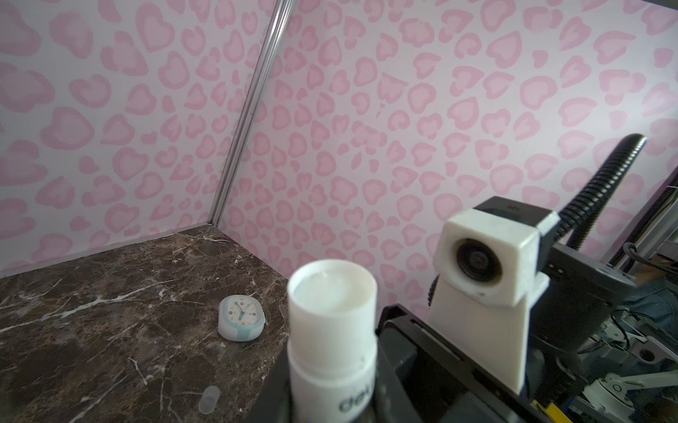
distance from camera to the spot at (208, 14) in mm? Format: JSON Answer: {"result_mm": 537}
distance from camera to the spot at (240, 277) in mm? Format: JSON Answer: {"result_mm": 657}
distance from camera to the spot at (95, 18) in mm? Format: JSON Answer: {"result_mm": 387}
distance from camera to the spot at (553, 186) in mm? Format: JSON Answer: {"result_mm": 567}
distance from camera to the spot at (88, 382) in mm? Format: JSON Answer: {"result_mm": 335}
distance from camera to the spot at (373, 207) in mm? Format: JSON Answer: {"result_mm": 707}
Say the depth of the spot at (276, 259). Give it in mm. Format: JSON Answer: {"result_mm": 830}
